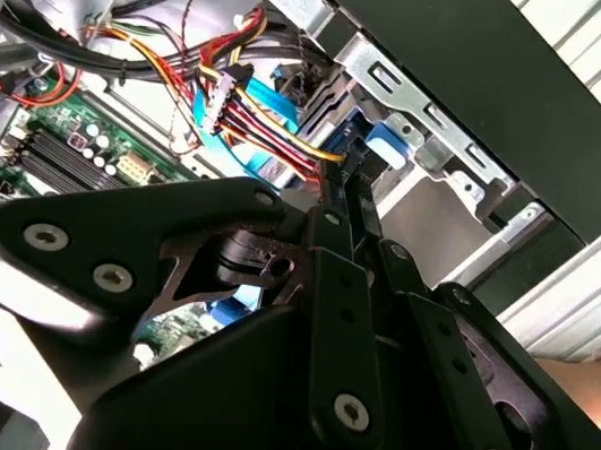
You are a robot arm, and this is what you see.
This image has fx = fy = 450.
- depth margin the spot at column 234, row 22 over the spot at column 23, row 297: 22.5 cm.
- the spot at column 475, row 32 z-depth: 14.2 cm.
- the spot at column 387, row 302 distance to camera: 10.8 cm.
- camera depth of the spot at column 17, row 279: 6.5 cm.
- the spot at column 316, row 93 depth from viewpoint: 27.6 cm.
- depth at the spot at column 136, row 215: 8.5 cm.
